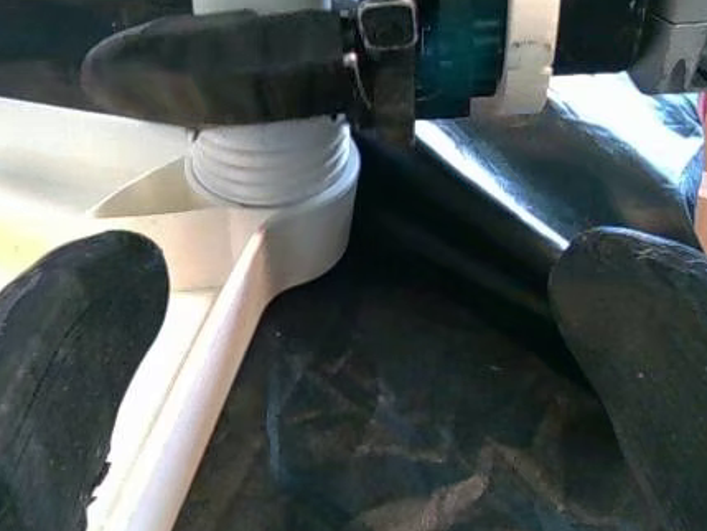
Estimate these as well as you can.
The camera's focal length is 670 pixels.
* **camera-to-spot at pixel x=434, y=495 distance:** 15.5 cm.
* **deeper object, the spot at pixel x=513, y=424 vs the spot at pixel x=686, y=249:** The spot at pixel x=513, y=424.
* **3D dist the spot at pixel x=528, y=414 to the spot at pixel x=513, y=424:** 0.5 cm.
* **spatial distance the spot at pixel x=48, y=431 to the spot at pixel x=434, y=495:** 10.9 cm.
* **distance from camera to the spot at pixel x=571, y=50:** 14.1 cm.
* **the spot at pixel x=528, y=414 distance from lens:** 17.0 cm.
